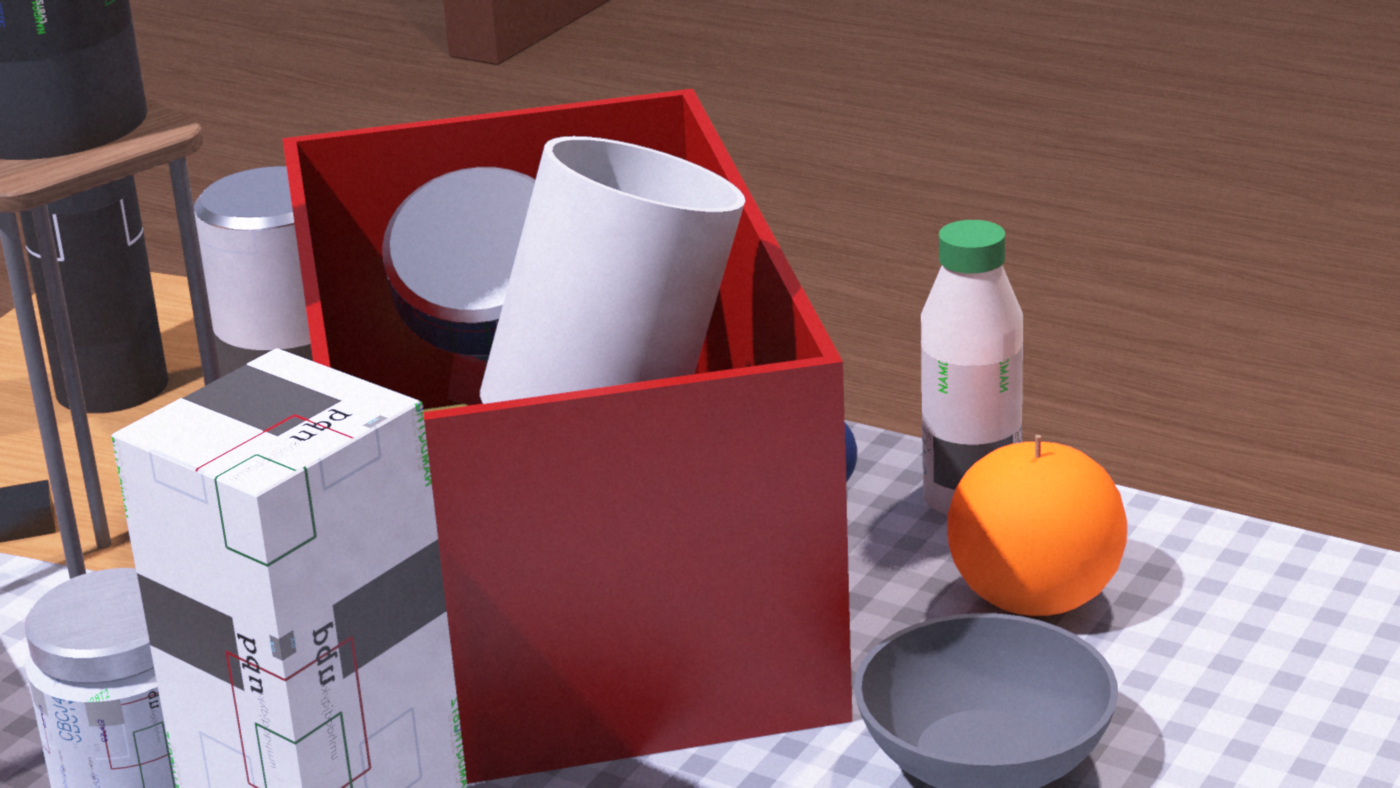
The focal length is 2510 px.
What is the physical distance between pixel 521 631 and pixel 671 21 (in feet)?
9.122

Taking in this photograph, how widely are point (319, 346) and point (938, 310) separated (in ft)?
0.983

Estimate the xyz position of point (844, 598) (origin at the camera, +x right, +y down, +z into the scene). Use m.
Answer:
(0.059, 0.083, 1.017)

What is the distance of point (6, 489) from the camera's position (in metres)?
1.225

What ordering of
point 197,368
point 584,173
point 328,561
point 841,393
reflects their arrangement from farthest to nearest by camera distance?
point 197,368, point 584,173, point 841,393, point 328,561

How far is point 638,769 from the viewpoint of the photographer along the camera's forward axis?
3.365ft

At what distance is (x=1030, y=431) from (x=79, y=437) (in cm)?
153.0

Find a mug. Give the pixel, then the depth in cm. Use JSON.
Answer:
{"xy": [611, 271], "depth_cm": 97.8}

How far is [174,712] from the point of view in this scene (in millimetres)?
902

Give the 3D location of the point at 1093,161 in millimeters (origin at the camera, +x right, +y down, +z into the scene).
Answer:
(497, -294, 3166)

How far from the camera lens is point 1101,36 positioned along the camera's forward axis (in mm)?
3554

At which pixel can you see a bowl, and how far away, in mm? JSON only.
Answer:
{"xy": [986, 700], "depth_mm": 1045}

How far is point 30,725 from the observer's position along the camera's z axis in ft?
3.527

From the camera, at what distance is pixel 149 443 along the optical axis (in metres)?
0.845

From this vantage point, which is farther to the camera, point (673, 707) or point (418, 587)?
point (673, 707)

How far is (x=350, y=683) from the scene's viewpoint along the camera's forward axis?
0.872 m

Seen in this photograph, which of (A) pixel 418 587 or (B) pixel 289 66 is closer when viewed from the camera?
(A) pixel 418 587

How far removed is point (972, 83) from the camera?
11.222 feet

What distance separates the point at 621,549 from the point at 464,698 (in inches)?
3.53
